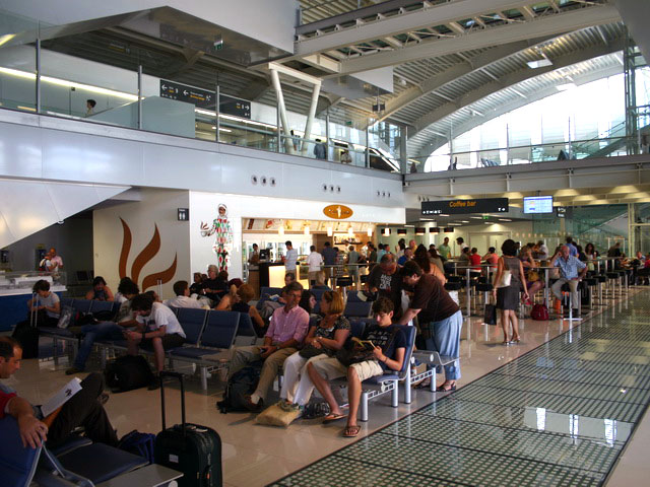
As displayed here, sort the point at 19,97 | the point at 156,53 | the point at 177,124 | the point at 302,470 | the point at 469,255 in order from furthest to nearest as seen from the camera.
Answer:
the point at 156,53 → the point at 469,255 → the point at 177,124 → the point at 19,97 → the point at 302,470

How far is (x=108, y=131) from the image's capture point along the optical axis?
11641mm

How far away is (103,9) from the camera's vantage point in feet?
39.1

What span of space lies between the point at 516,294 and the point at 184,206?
7.82m

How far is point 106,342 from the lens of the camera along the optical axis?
768cm

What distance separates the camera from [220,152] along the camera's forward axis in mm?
14055

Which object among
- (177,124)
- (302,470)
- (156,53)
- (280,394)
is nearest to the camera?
(302,470)

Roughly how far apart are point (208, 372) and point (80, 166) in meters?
6.28

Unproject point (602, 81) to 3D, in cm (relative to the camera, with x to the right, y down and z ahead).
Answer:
(1719, -1003, 3491)

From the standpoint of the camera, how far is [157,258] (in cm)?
1372

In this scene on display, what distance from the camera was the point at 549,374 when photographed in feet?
22.6

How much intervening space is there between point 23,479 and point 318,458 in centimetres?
224

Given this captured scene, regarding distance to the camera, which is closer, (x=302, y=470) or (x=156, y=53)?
(x=302, y=470)

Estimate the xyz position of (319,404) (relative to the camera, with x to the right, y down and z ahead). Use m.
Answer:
(-0.05, 1.57, 5.51)

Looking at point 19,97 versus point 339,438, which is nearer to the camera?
point 339,438

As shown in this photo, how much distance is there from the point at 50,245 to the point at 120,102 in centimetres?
820

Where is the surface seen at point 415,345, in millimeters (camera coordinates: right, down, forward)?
(1089, 1223, 6758)

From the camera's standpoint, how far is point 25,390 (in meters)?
6.78

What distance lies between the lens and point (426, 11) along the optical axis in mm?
13484

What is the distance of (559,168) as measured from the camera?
1781cm

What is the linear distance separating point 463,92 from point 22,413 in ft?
105

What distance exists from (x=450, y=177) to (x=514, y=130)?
1993 cm

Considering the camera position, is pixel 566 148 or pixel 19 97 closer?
pixel 19 97
